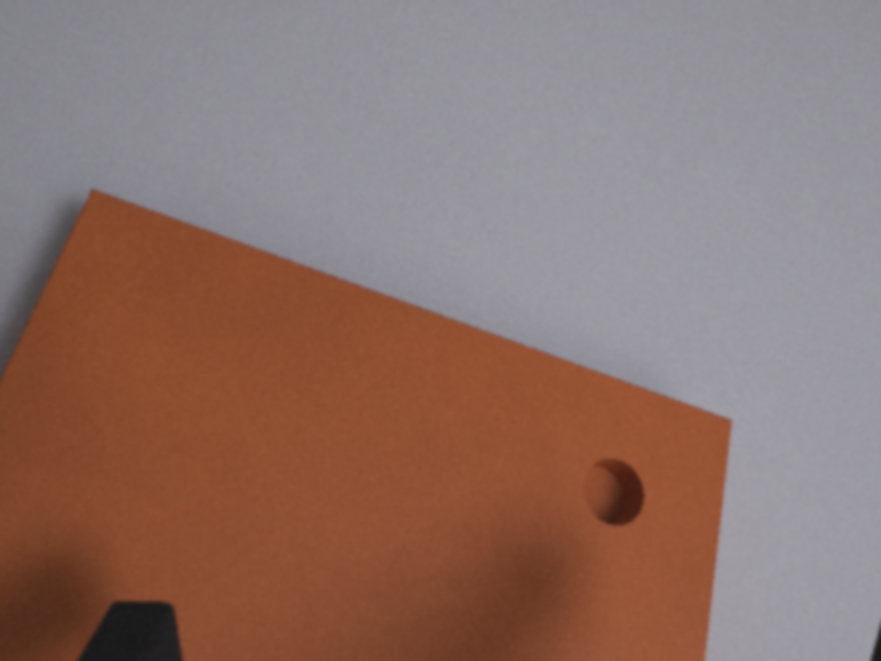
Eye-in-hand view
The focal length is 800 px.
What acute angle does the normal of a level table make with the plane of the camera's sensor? 63 deg
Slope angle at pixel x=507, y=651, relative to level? 0 deg
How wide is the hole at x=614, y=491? 1.4 cm
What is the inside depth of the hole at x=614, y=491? 0.8 cm
